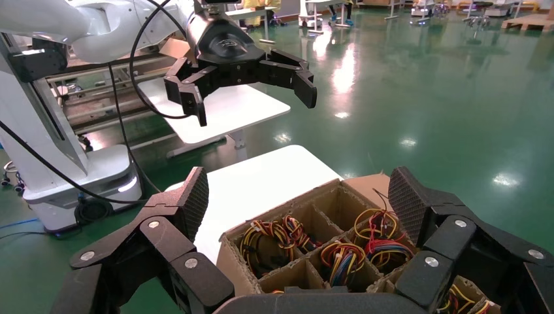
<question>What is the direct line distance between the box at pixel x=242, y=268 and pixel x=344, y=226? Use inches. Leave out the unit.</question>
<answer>9.7</answer>
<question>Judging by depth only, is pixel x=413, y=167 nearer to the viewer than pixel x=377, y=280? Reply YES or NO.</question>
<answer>NO.</answer>
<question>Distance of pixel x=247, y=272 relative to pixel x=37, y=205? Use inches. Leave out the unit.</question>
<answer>62.9</answer>
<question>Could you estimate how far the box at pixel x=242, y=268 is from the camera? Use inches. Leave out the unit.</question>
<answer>16.3</answer>
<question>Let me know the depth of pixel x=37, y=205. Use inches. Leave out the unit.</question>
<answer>57.4</answer>
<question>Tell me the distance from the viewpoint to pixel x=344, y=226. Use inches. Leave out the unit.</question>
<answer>22.6</answer>
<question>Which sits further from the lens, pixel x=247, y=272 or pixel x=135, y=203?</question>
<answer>pixel x=135, y=203</answer>
